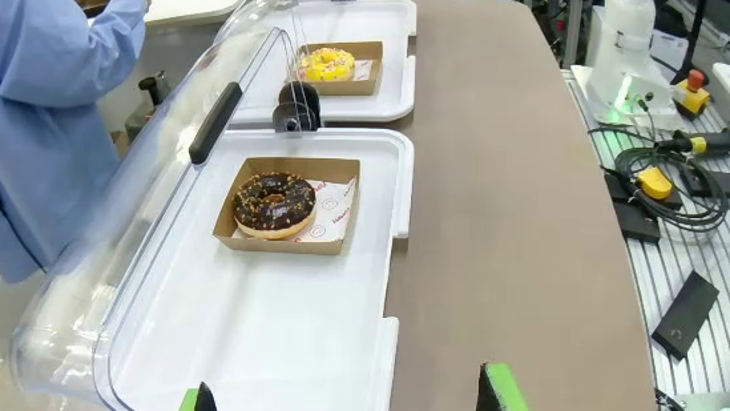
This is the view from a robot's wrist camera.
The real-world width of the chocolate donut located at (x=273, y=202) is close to nine centimetres.
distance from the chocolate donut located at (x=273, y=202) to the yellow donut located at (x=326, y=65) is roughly thirty-one centimetres
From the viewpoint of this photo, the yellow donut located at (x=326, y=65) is seventy-one centimetres away.
